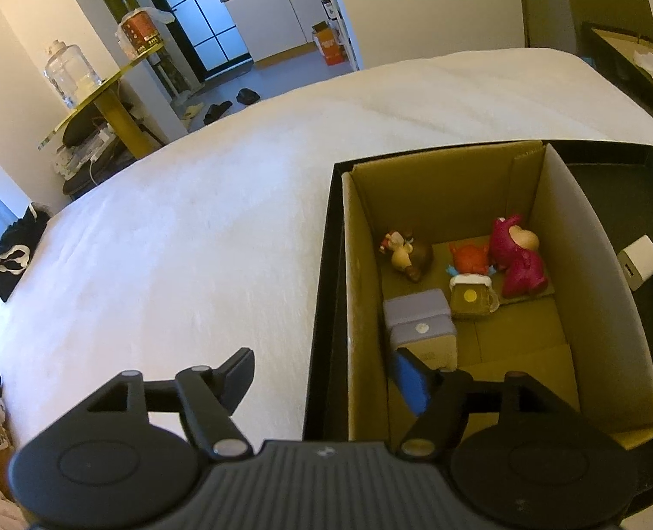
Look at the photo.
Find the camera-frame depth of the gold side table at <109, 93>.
0.720 metres
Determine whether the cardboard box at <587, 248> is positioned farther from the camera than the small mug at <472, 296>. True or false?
false
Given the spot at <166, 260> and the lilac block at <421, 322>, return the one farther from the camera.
the spot at <166, 260>
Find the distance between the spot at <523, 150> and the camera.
0.179 metres
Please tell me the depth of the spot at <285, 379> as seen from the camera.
0.244 metres
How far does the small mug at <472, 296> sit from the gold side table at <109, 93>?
1.087 metres
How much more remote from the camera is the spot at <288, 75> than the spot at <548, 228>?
1.760 metres
